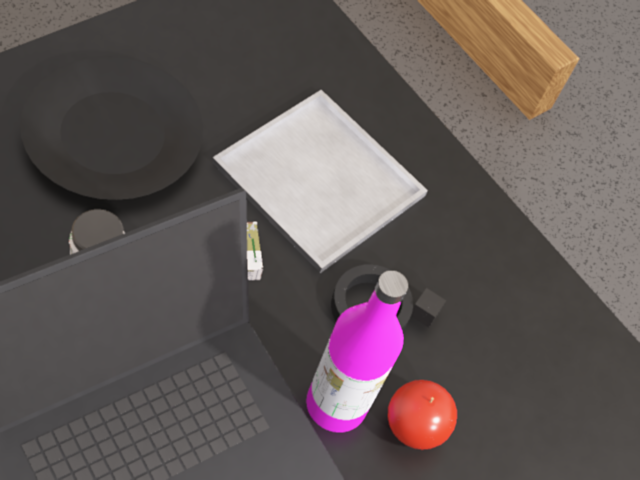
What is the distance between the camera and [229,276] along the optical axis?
1.264 meters

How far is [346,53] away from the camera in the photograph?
1.626 meters

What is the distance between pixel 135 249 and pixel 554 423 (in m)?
0.583

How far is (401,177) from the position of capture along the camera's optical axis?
151.5cm

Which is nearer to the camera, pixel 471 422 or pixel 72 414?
pixel 72 414

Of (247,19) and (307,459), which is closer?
(307,459)

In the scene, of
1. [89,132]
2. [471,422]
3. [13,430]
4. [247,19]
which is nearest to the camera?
[13,430]

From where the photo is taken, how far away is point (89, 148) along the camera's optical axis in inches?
56.91

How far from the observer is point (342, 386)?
119.3 cm

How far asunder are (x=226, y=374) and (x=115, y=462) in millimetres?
170

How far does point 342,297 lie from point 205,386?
214mm

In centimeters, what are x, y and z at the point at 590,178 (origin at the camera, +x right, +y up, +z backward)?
(67.9, 15.4, -267.3)

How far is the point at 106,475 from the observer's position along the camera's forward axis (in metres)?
1.205

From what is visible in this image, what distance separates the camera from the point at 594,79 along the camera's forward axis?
2.859 meters

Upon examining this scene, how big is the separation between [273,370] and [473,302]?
0.299 meters

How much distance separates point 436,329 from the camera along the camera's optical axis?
1396 millimetres

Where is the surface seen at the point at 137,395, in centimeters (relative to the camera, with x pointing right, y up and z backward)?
(-21.6, -18.4, -126.1)
